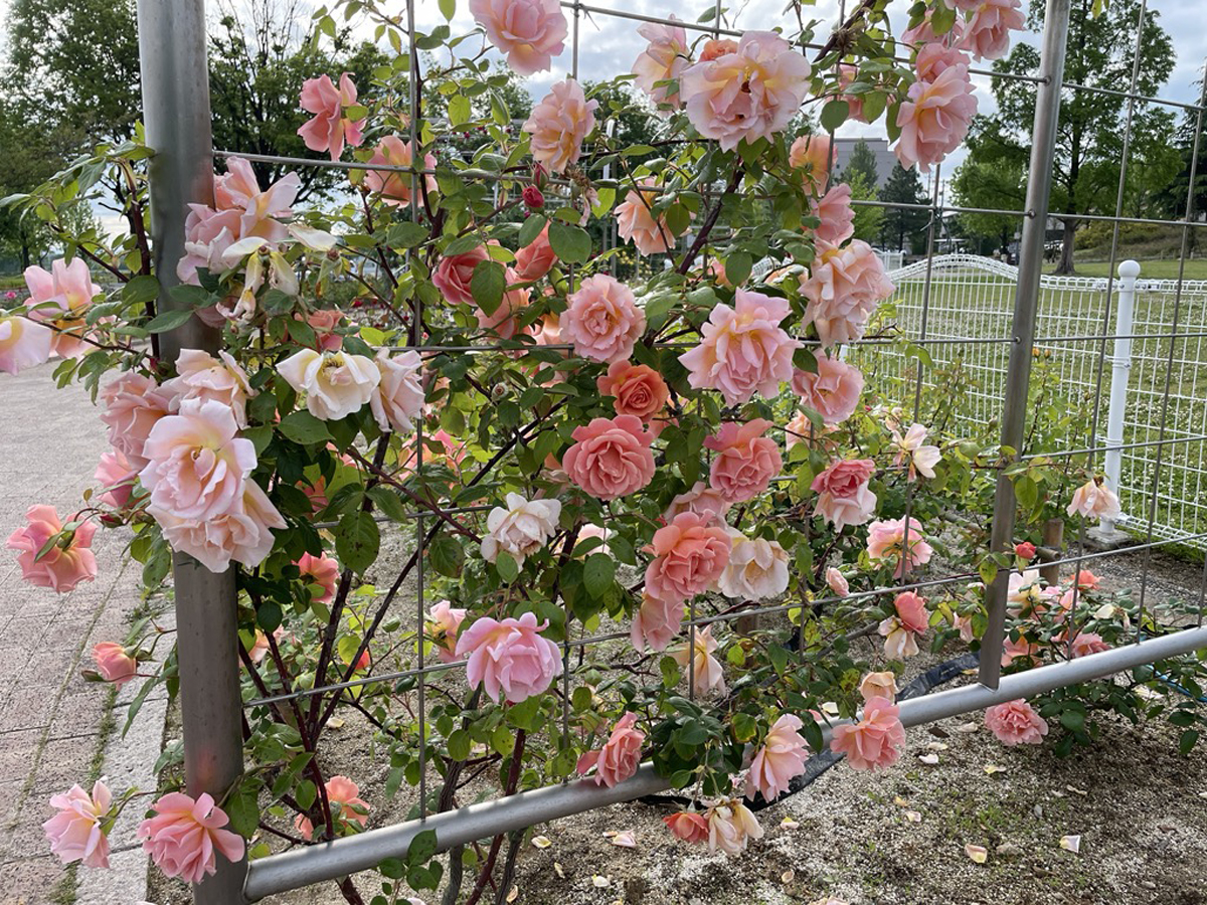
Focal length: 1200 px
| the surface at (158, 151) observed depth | 90 cm. |
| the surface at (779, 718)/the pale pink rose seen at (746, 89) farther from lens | The surface at (779, 718). |
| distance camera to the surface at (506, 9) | 89 cm. |
